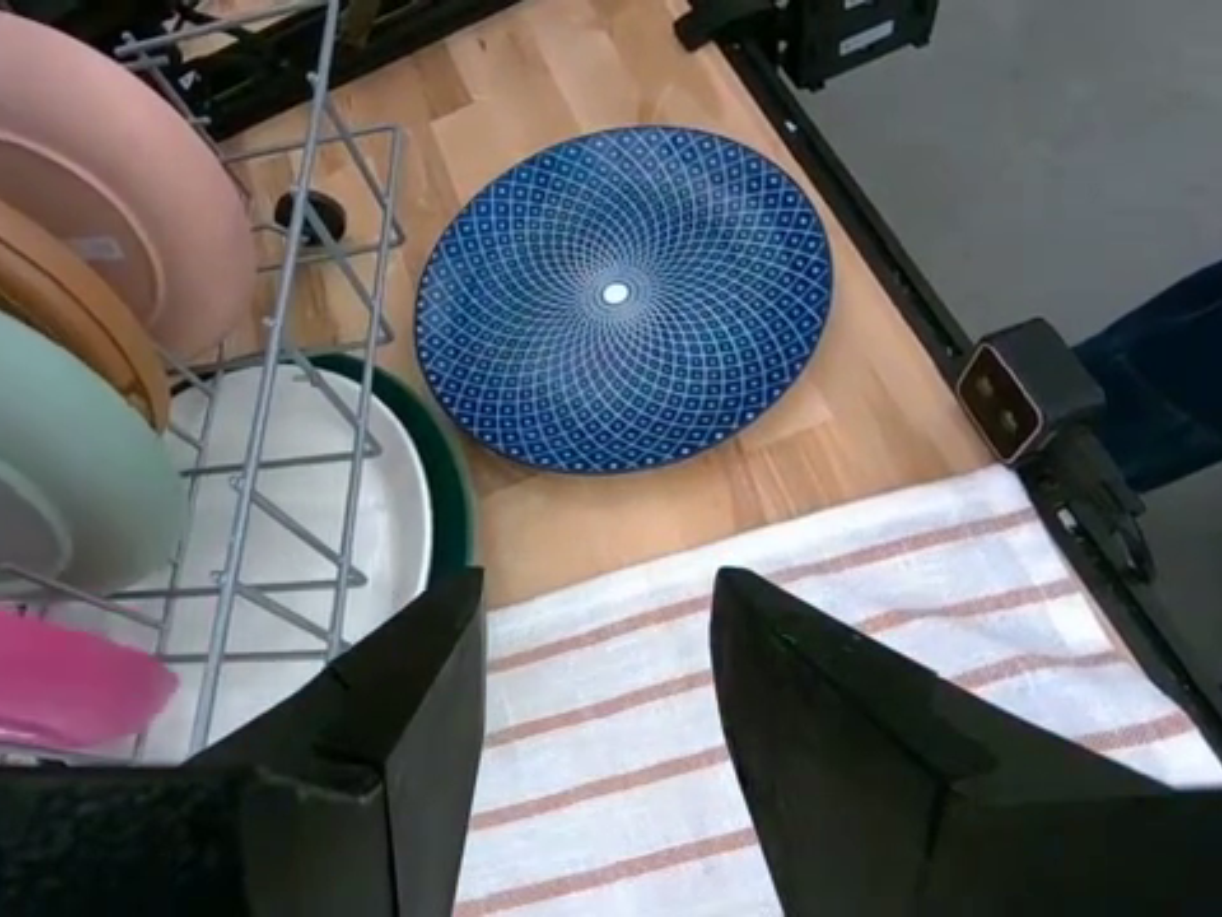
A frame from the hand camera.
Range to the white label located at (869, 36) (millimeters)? Approx. 677 millimeters.
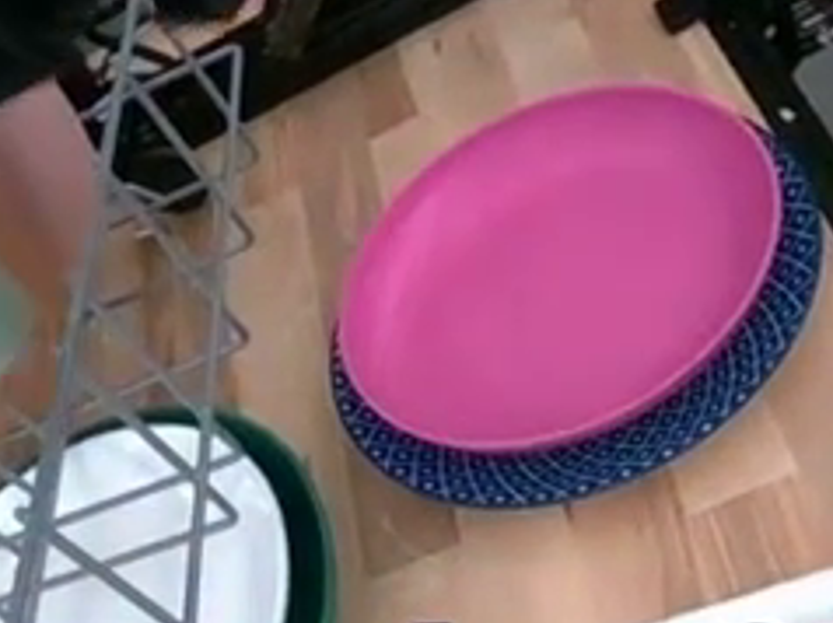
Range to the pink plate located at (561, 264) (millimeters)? Approx. 501 millimeters.
